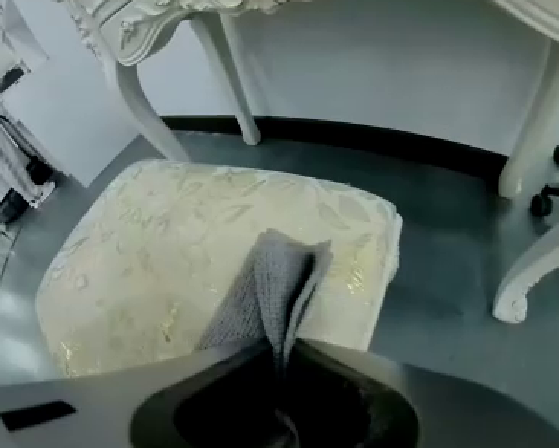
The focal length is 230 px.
Length of the straight line joining point (185, 343) and point (269, 188) in metres? Reply in plain English.
Measured in 3D, the distance from point (185, 343) to point (269, 188) is 0.117 metres.

the depth at the single cushioned seat @ (176, 260) in metres? Reply in plain English.
From where the picture was taken, the single cushioned seat @ (176, 260) is about 0.155 metres away.

Camera-to-point (159, 211) range in metres? Reply in plain English.
Looking through the camera, point (159, 211) is about 0.191 metres away.

Can you measure the single cushioned seat @ (176, 260) to point (429, 279) in metres? Reply in plain English.
A string stretched from the single cushioned seat @ (176, 260) to point (429, 279) would measure 0.555 metres.

From where this photo was taken, how far away is point (477, 314) in metres? Reply in plain English.
Looking through the camera, point (477, 314) is about 0.404 metres away.

